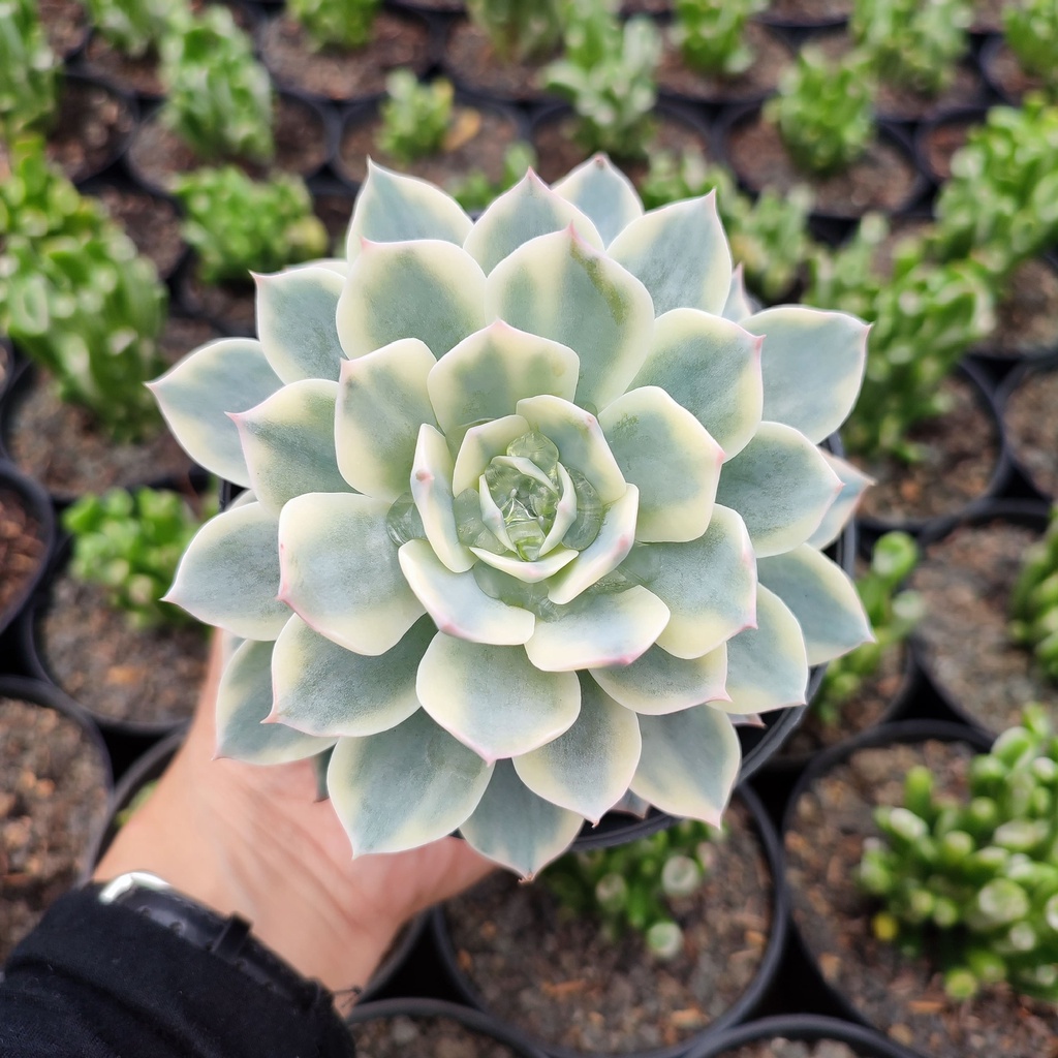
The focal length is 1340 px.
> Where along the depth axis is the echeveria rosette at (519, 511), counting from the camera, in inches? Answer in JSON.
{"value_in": 13.7}
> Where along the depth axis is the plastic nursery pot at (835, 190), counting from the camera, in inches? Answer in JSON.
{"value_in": 28.3}
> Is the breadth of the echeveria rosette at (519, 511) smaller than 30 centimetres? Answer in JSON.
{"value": true}
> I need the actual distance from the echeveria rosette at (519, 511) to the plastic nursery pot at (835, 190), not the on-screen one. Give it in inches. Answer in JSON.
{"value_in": 17.5}
